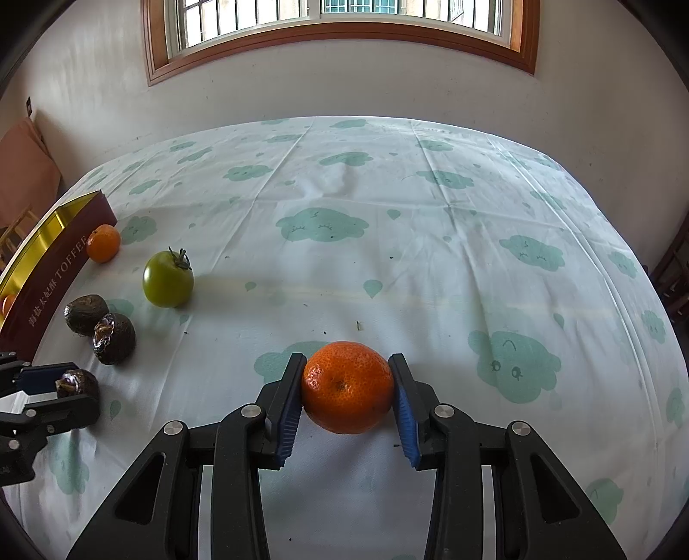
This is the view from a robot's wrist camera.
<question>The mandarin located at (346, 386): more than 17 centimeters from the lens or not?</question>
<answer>No</answer>
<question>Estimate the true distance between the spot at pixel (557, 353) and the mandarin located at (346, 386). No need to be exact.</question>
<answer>Around 14 centimeters</answer>
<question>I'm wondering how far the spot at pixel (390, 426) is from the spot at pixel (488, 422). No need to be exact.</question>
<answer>Around 5 centimeters</answer>
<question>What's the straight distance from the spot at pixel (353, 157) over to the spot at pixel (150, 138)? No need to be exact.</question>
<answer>Around 128 centimeters</answer>
